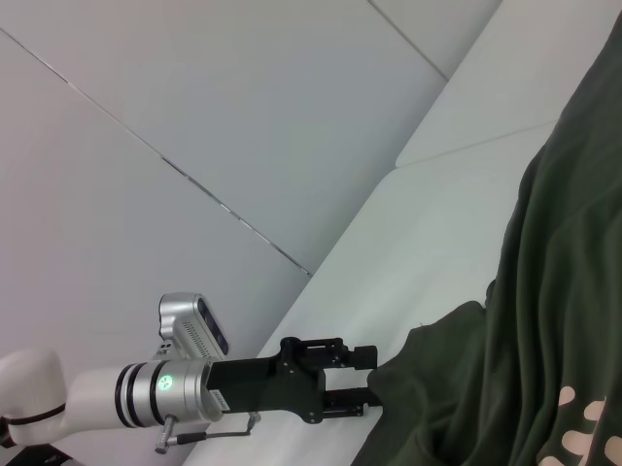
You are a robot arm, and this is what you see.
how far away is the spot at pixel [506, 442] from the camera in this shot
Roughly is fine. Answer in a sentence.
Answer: The image puts the spot at pixel [506, 442] at a depth of 36 centimeters.
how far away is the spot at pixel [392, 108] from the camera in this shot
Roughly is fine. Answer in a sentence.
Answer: The image puts the spot at pixel [392, 108] at a depth of 101 centimeters.
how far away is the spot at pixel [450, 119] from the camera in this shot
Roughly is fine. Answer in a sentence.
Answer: The image puts the spot at pixel [450, 119] at a depth of 87 centimeters.
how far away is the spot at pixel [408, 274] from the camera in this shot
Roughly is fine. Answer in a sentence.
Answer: The image puts the spot at pixel [408, 274] at a depth of 64 centimeters.
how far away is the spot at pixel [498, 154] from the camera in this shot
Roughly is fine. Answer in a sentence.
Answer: The image puts the spot at pixel [498, 154] at a depth of 66 centimeters.
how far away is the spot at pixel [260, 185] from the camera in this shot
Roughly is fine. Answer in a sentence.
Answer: The image puts the spot at pixel [260, 185] at a depth of 94 centimeters.
